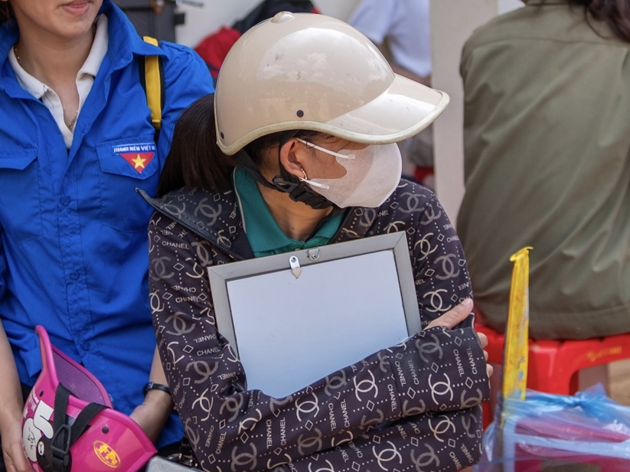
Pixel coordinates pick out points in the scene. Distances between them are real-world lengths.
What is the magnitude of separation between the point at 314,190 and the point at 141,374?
57 centimetres

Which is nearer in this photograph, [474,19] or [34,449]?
[34,449]

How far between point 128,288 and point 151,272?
28 centimetres

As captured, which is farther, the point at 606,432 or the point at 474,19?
the point at 474,19

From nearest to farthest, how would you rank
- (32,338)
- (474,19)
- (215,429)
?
(215,429)
(32,338)
(474,19)

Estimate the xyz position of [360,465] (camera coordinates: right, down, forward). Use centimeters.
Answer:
(7, 37, 197)

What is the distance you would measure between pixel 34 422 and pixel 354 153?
717 mm

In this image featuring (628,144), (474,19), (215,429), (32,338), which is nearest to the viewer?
(215,429)

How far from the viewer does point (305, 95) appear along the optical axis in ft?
6.42

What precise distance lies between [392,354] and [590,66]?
126 cm

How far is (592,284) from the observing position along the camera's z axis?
2.96 metres

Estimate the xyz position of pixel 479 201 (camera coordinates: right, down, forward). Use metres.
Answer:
(0.43, -0.09, 3.16)

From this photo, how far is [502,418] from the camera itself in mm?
2504

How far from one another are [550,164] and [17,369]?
1.40 metres

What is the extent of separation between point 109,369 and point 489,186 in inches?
48.0

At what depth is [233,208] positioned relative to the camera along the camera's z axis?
2139mm

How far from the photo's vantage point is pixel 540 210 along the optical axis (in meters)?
3.02

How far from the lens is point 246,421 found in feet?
6.34

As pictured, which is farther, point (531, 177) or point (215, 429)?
point (531, 177)

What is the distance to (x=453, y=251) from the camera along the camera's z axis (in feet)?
7.22

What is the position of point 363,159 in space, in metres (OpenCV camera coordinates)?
(0.08, -0.13, 2.00)

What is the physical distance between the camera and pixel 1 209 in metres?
2.33

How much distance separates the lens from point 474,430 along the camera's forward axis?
206cm
